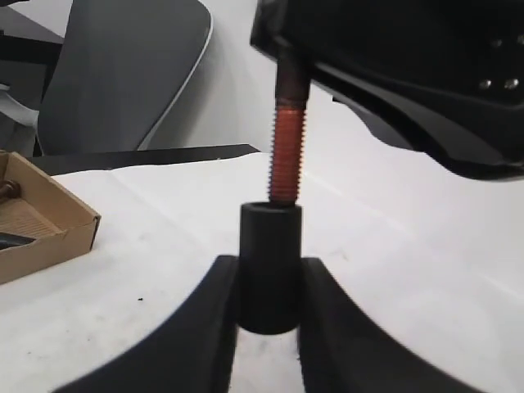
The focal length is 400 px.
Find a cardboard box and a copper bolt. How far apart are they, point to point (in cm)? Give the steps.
Cardboard box: at (47, 214), depth: about 42.6 cm
Copper bolt: at (291, 92), depth: about 10.7 cm
Offset across the image: about 24.0 cm
Depth offset = 42.6 - 10.7 = 31.9 cm
Straight-line distance = sqrt(offset across the image^2 + depth offset^2) = sqrt(24.0^2 + 31.9^2) = 39.9 cm
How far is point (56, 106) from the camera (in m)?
1.06
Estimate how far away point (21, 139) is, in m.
1.48
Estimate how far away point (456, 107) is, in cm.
10.8
